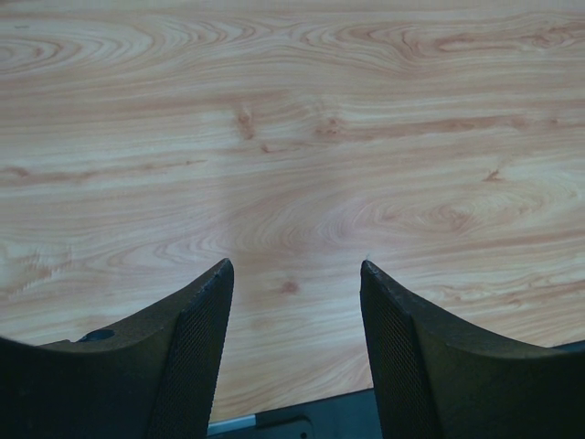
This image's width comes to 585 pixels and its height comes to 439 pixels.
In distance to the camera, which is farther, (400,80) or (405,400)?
(400,80)

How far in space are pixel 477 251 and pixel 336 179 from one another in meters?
0.178

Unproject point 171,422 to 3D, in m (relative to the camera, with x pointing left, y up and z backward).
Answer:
(0.028, -0.044, -0.077)

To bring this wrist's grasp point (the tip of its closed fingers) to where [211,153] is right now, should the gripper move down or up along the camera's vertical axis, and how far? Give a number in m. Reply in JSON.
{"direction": "up", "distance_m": 0.088}

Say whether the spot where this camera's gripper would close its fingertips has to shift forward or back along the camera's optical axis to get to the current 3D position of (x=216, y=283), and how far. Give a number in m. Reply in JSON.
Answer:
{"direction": "back", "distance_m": 0.033}

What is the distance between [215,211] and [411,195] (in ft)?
0.682

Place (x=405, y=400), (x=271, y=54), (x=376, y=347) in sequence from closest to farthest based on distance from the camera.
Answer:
1. (x=405, y=400)
2. (x=376, y=347)
3. (x=271, y=54)

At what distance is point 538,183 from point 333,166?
249mm

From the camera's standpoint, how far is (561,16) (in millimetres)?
433

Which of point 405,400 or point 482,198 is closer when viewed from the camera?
point 405,400

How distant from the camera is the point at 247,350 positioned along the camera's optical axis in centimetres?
34.6

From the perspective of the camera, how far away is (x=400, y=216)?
382 mm

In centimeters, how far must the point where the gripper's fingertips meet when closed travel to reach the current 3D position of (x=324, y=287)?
22.1

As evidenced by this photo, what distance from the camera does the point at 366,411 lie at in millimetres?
360

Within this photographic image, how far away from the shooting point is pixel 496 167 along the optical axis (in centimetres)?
40.5

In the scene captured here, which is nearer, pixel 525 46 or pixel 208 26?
pixel 208 26

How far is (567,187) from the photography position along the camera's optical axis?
0.420 metres

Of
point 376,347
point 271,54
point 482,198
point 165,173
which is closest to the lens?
point 376,347

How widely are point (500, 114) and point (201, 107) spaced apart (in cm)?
33.6

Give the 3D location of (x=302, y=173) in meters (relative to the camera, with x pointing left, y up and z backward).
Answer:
(-0.004, 0.050, -0.366)

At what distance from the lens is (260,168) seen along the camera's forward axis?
359 mm

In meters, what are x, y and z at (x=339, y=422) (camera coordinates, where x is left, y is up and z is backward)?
(-0.041, -0.200, -0.354)

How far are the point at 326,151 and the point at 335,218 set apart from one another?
70mm

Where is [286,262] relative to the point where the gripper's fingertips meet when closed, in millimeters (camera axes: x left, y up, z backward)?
(11, -20, -209)

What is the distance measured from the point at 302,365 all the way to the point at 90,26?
39.0 cm

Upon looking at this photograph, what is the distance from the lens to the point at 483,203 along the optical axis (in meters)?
0.400

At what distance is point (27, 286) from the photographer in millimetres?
317
